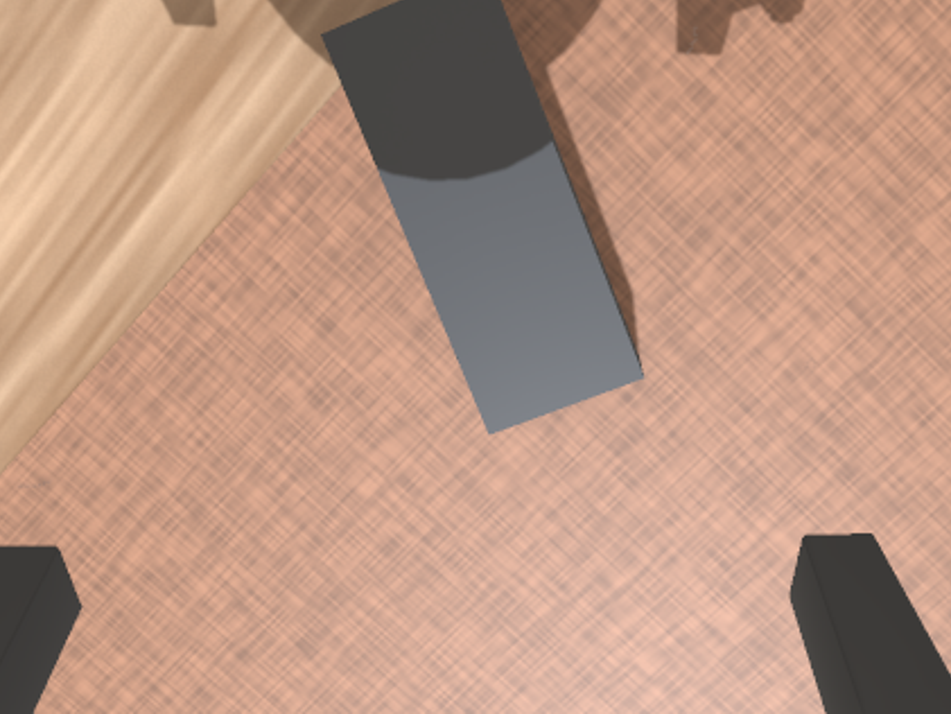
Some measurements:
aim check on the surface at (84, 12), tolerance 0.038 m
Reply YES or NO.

NO

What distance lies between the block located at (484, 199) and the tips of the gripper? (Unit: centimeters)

9.0 cm

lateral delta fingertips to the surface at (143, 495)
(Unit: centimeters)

Left by 7.9 cm

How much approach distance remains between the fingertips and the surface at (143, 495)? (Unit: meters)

0.085 m

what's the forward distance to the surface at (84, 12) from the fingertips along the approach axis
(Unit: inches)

5.1 in

